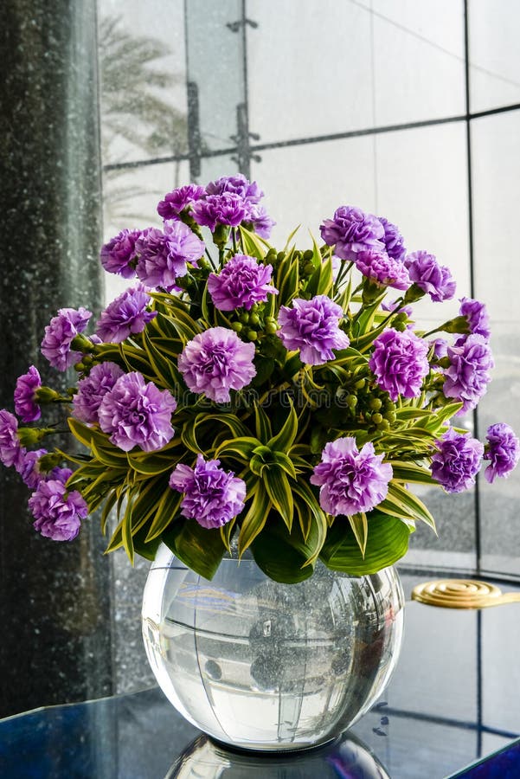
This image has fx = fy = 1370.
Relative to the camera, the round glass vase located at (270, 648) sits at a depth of 1.157 metres.
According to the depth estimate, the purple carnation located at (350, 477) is 1.080 metres from the camera.
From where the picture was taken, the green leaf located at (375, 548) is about 1.179 metres away.
